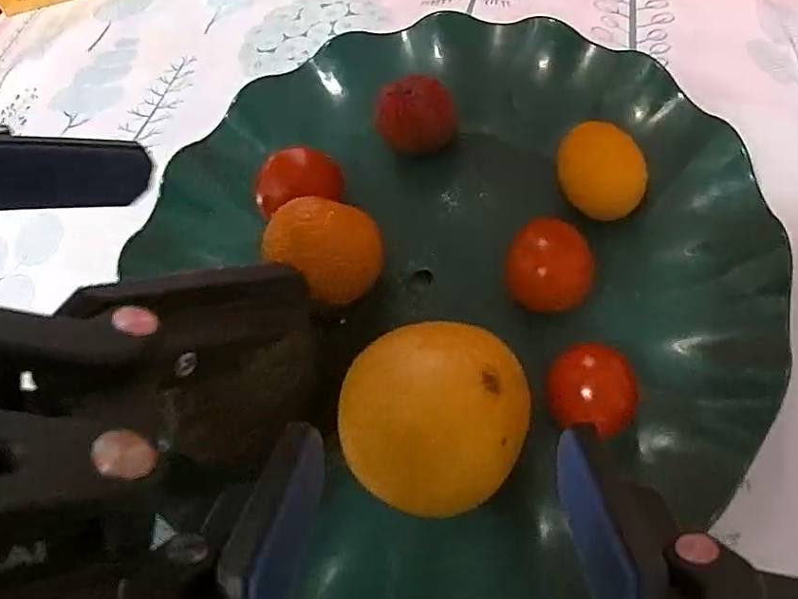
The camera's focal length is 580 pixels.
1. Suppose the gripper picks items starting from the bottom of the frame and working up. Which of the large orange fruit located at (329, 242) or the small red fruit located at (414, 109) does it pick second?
the small red fruit
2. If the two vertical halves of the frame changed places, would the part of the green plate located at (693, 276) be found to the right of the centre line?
no
